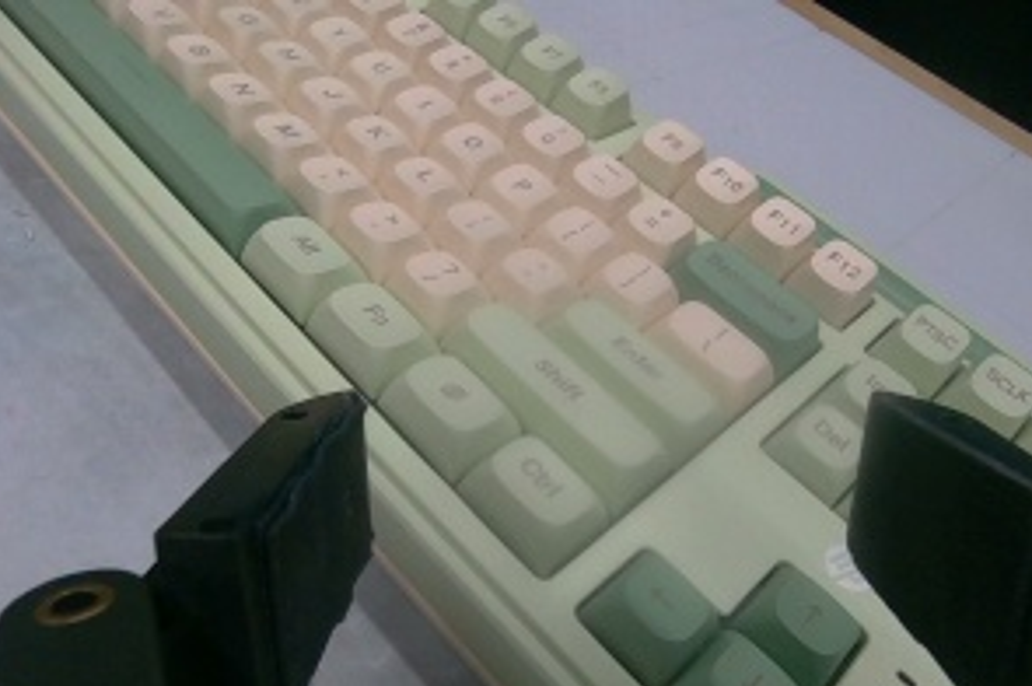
1. Would the gripper, opening to 0.036 metres, be too small for the Ctrl key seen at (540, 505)? True or false?
false
2. Looking at the frame, which way is the keyboard seen at (400, 201) from the Ctrl key, up or down?
up
